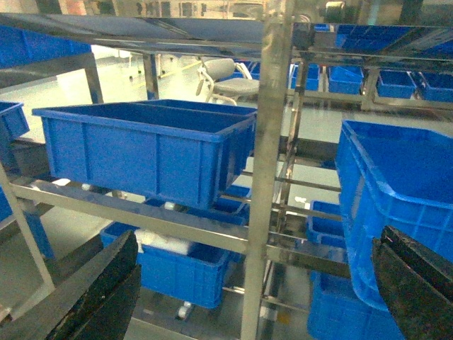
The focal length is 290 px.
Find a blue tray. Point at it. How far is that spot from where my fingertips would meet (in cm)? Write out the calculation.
Where the fingertips would meet: pixel (257, 241), depth ≈ 10.0 cm
Blue tray: pixel (180, 156), depth ≈ 60.1 cm
Forward = object depth − fingertip depth = 60.1 − 10.0 = 50.1 cm
Right of the fingertips ≈ -11.8 cm
Down from the fingertips ≈ -6.6 cm
Straight-line distance = √(forward² + right² + down²) = √(50.1² + (-11.8)² + (-6.6)²) = 51.9 cm
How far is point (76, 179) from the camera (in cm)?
71.0
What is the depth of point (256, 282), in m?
0.608
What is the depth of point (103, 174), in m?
0.681
